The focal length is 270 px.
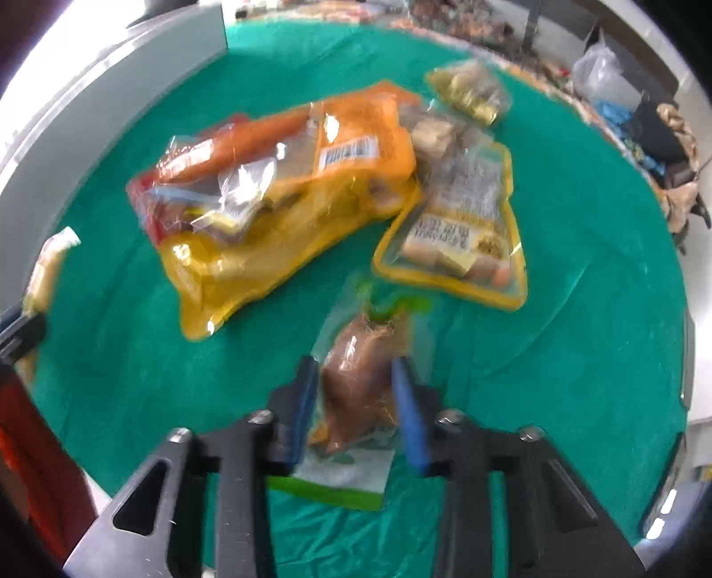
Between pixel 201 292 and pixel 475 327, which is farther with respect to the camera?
pixel 475 327

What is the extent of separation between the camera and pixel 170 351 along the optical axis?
0.124 metres

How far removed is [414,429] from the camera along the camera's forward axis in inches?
2.90

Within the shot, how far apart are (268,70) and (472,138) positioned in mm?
247

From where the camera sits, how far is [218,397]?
0.119m

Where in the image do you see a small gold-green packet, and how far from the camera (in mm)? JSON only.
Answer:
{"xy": [472, 94], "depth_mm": 160}

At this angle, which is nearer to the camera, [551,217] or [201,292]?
[201,292]

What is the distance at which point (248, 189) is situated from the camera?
11.6 centimetres

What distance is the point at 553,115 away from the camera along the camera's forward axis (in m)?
0.261

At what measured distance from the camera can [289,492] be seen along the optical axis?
0.105 meters

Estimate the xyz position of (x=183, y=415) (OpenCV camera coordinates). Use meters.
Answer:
(-0.088, 0.063, 0.114)

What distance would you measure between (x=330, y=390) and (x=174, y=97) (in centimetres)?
35.9

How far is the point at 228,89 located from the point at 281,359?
11.19 inches

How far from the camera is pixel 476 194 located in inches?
5.51

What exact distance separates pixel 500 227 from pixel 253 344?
0.148 meters

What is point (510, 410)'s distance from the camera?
12.7 cm

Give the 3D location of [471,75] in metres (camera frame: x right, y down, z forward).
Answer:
(0.100, -0.184, 0.157)

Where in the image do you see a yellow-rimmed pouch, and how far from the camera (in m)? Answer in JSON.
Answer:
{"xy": [463, 231], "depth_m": 0.134}

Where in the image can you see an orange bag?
(356,147)
